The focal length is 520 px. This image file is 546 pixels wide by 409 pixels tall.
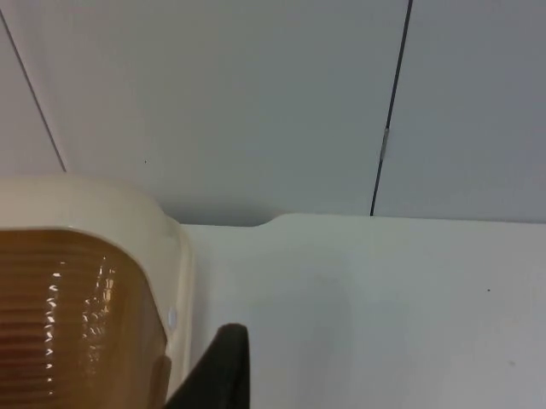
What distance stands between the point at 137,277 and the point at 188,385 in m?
0.297

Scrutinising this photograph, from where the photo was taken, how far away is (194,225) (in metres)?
0.692

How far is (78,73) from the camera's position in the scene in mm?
554

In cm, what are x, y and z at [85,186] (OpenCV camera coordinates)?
(-13.6, -2.4, 38.1)

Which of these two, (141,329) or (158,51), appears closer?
(141,329)

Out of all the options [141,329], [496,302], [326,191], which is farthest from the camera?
[326,191]

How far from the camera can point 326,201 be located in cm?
67.9

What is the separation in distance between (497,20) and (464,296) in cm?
29.9

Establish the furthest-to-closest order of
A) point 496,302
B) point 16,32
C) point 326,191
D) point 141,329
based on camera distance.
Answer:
point 326,191 → point 496,302 → point 16,32 → point 141,329

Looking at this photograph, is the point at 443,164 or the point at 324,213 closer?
the point at 443,164

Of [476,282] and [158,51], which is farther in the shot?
[476,282]

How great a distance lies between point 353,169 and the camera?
2.073 feet

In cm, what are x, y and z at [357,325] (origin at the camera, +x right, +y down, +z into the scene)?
(9.5, 11.8, 57.8)

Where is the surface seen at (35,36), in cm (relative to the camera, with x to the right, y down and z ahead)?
(-23.6, -18.3, 52.4)

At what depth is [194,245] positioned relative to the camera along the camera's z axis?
0.666m

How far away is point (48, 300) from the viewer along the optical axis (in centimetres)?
33.8

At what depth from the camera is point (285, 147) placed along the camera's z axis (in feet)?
2.008

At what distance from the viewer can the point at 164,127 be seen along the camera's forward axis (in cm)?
60.1

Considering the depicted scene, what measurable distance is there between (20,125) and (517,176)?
589 millimetres

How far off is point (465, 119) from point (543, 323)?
0.240m

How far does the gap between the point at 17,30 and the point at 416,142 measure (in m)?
0.435

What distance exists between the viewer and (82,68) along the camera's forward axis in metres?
0.549

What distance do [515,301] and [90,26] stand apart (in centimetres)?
54.2
